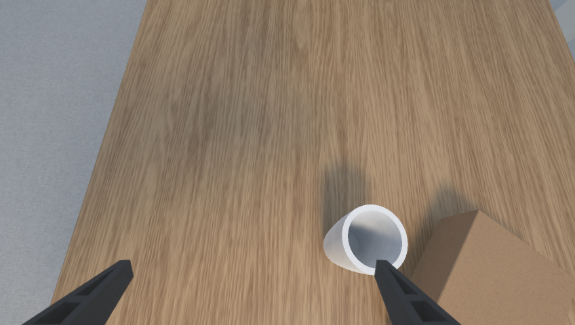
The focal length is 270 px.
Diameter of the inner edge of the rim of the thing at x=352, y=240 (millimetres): 45 mm
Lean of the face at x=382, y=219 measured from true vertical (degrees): 2°
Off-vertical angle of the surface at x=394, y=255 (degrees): 2°
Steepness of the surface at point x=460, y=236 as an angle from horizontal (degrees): 90°
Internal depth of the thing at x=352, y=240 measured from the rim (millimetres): 76 mm
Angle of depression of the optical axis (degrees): 68°
